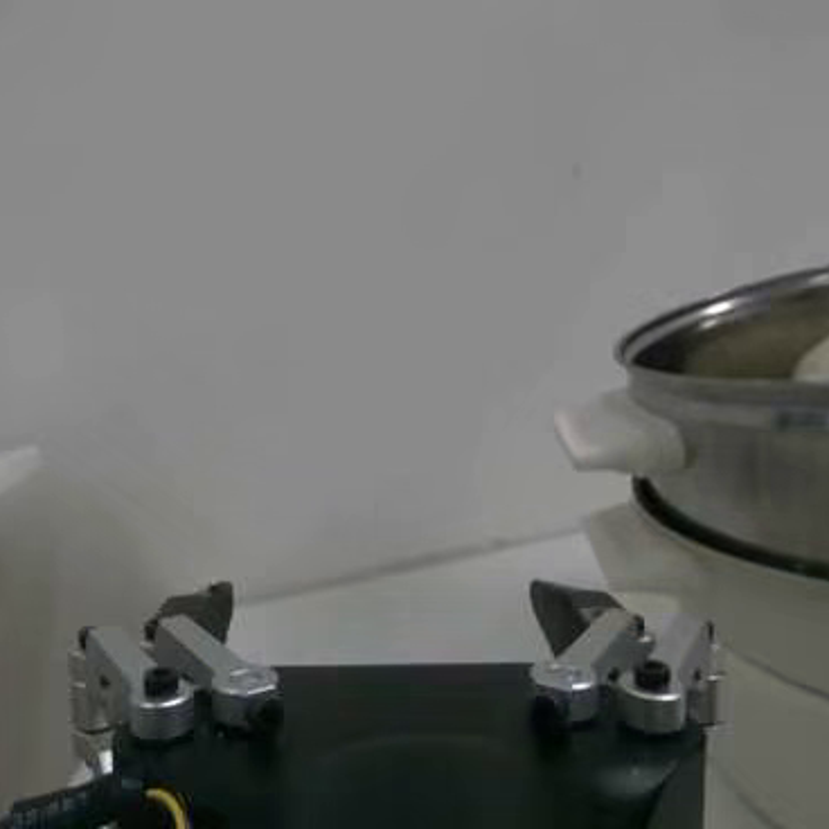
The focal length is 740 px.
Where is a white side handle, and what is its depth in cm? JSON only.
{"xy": [616, 438], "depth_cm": 32.5}
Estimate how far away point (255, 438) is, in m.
0.706
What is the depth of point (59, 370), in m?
0.704
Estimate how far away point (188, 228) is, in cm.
66.4
